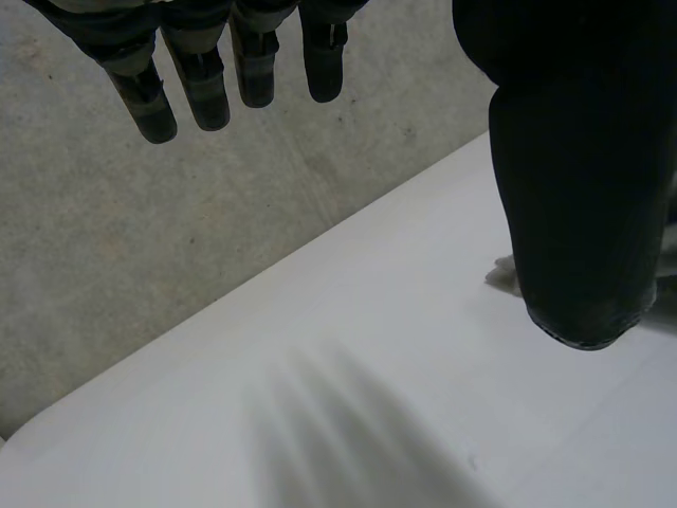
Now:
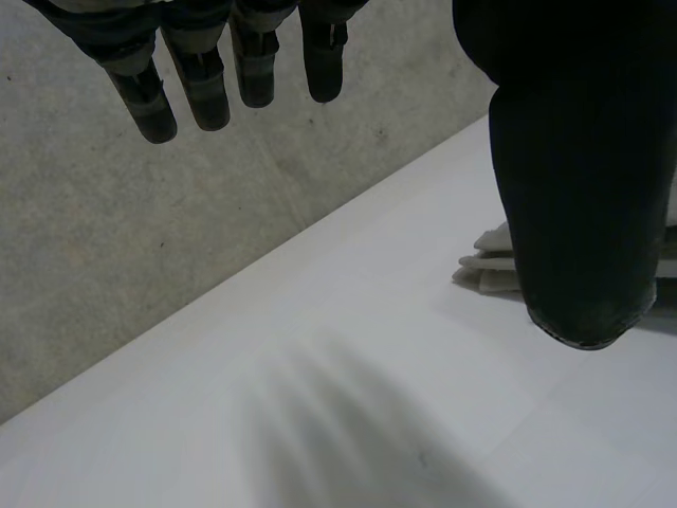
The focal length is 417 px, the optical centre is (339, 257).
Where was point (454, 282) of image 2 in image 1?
[487, 282]
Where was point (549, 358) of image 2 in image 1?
[595, 362]
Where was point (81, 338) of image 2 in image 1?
[114, 331]
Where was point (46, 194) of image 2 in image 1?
[82, 190]
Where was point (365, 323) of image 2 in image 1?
[399, 322]
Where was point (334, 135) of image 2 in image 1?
[363, 134]
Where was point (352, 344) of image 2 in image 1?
[387, 343]
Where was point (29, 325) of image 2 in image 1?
[64, 317]
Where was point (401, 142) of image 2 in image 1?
[429, 140]
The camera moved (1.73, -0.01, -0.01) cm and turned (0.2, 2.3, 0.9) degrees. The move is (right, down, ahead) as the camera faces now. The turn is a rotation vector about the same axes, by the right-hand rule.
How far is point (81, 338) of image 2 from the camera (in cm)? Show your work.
Same point in image 1: (114, 331)
Lens distortion: small
With the camera's turn undone = (114, 331) rotated by (-0.2, -2.3, -0.9) degrees = (93, 338)
Disparity in x = 93 - 81 = 12 px
Pixels from centre = 93 - 339 = -246 px
Depth = (focal length * move right - pixels from centre * move ahead) / disparity = (417 * 1.73 - (-246) * (-0.01)) / 12 = (721.41 - 2.46) / 12 = 718.95 / 12 = 59.9 cm
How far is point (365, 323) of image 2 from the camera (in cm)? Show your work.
Same point in image 1: (399, 322)
Lens distortion: small
With the camera's turn undone = (399, 322) rotated by (-0.2, -2.3, -0.9) degrees = (383, 322)
Disparity in x = 383 - 365 = 18 px
Pixels from centre = 383 - 339 = 44 px
Depth = (focal length * move right - pixels from centre * move ahead) / disparity = (417 * 1.73 - 44 * (-0.01)) / 18 = (721.41 - (-0.44)) / 18 = 721.85 / 18 = 40.1 cm
